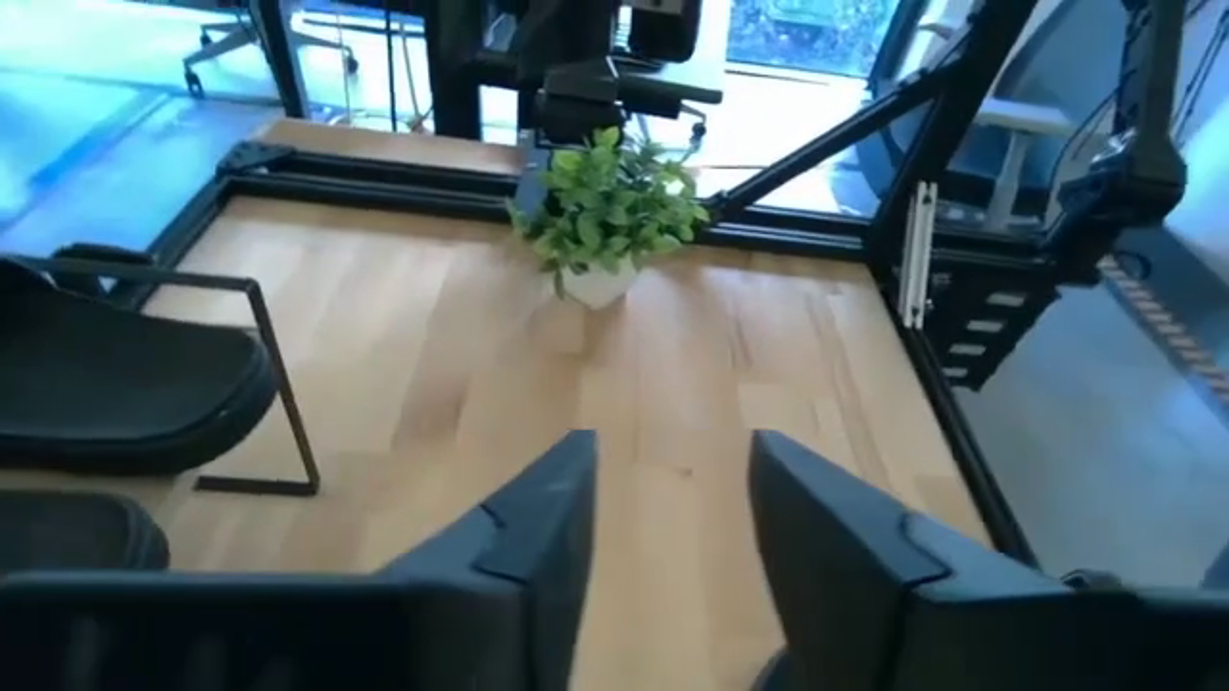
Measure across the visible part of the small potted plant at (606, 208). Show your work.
True size ≈ 13.6 cm
Edges: (541, 260), (665, 162)
Size in pixels = √((665 − 541)² + (260 − 162)²) = 158 px
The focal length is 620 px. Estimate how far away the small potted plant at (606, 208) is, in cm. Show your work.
Distance = focal length × true size ÷ size in pixels = 620 × 13.6 ÷ 158 = 53.4 cm
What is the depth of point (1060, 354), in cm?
214.6
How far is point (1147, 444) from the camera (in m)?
1.89
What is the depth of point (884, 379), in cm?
61.2
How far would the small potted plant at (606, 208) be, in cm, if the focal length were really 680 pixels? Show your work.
Distance = focal length × true size ÷ size in pixels = 680 × 13.6 ÷ 158 = 58.5 cm
